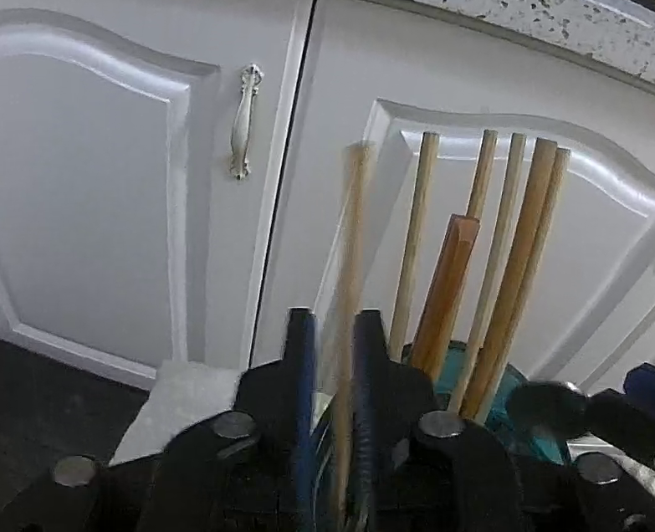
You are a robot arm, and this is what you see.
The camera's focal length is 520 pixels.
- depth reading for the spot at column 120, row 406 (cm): 77.6
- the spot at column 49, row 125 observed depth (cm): 42.1
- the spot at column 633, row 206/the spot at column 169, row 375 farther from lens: spot at column 633, row 206
